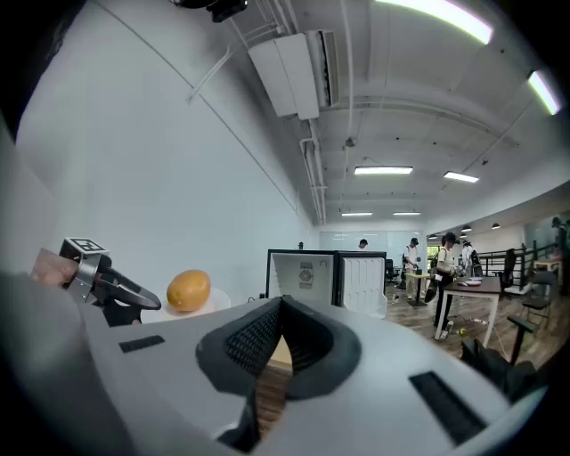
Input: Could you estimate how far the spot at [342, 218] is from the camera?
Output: Approximately 440.6 cm.
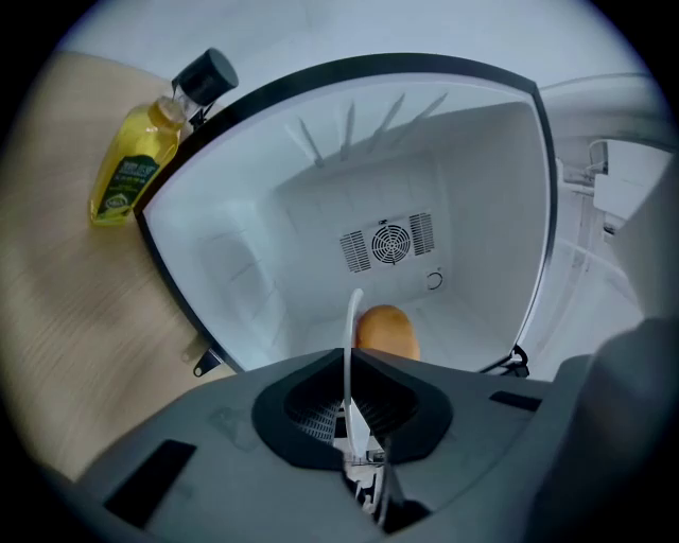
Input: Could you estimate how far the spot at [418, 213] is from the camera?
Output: Approximately 28.0 cm.
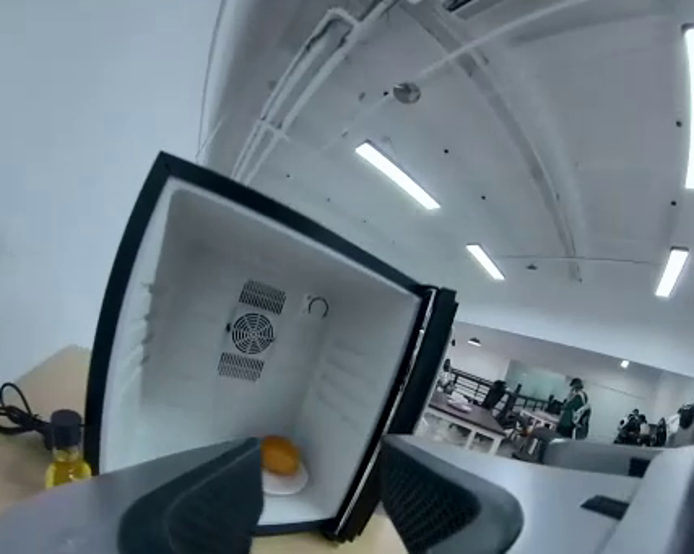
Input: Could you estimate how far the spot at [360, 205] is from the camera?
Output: Approximately 418.7 cm.
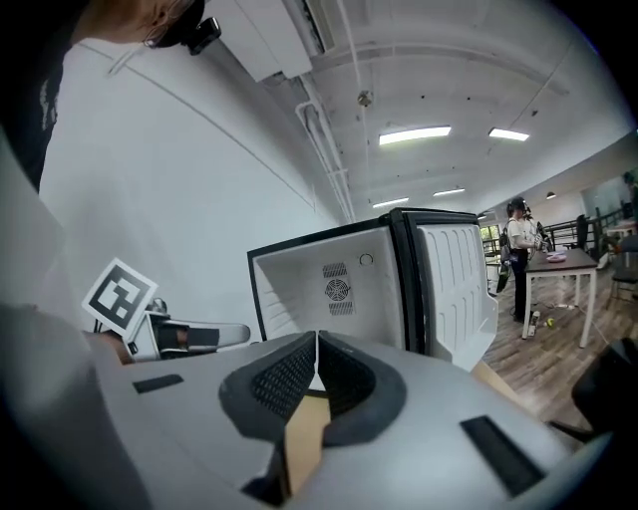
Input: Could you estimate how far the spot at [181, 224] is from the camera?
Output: Approximately 45.4 cm.
